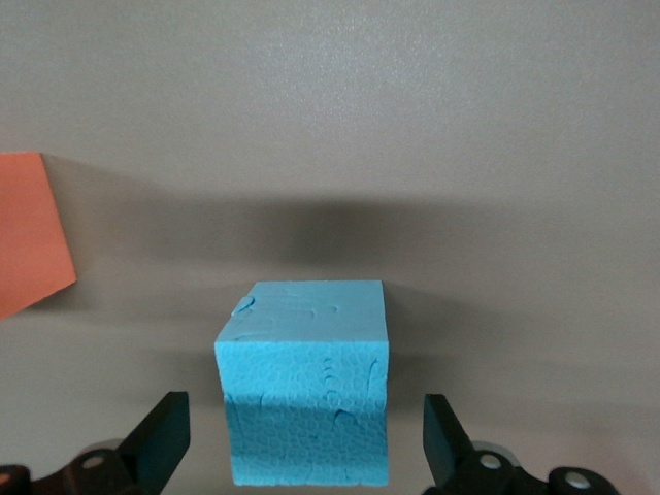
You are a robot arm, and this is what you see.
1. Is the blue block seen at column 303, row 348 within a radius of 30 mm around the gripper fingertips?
no
